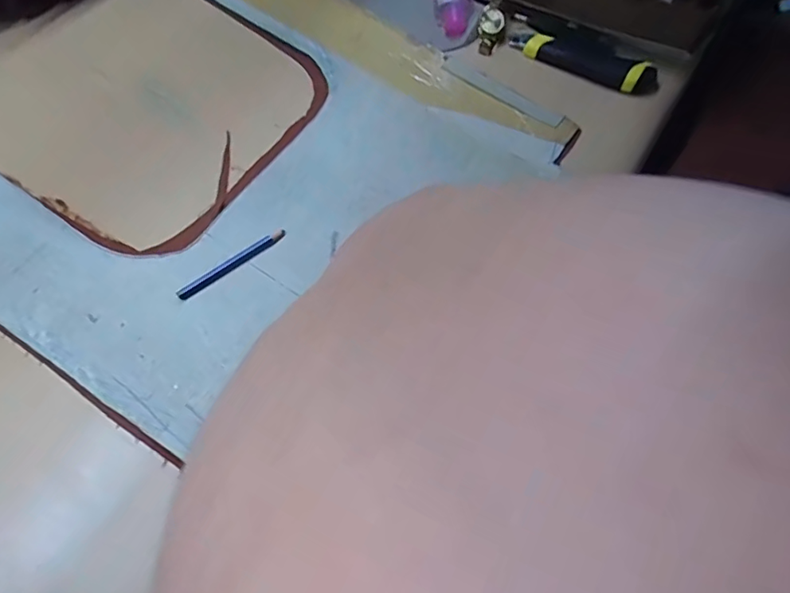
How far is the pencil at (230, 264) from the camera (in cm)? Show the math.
Edge pixels: (178, 298), (285, 230)
True size parallel to the image plane ≈ 10.6 cm
Size in the image = √((285 - 178)² + (298 - 230)²) = 127 px
Focal length ≈ 530 px
Distance from the camera = focal length × true size / size in the image = 530 × 10.6 / 127 = 44.2 cm
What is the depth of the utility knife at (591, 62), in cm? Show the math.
Edge pixels: (512, 31), (658, 86)
True size parallel to the image plane ≈ 16.8 cm
Size in the image = √((658 - 512)² + (86 - 31)²) = 156 px
Distance from the camera = focal length × true size / size in the image = 530 × 16.8 / 156 = 57.1 cm
